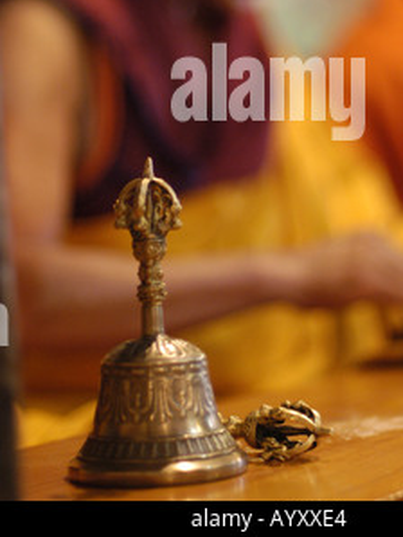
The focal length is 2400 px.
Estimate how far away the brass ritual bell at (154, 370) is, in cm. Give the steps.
Endpoints: (148, 160), (228, 477)
Actual size ≈ 17.3 cm
Size in pixels = √((228 − 148)² + (477 − 160)²) = 327 px
Distance = focal length × actual size ÷ size in pixels = 2400 × 17.3 ÷ 327 = 127.0 cm
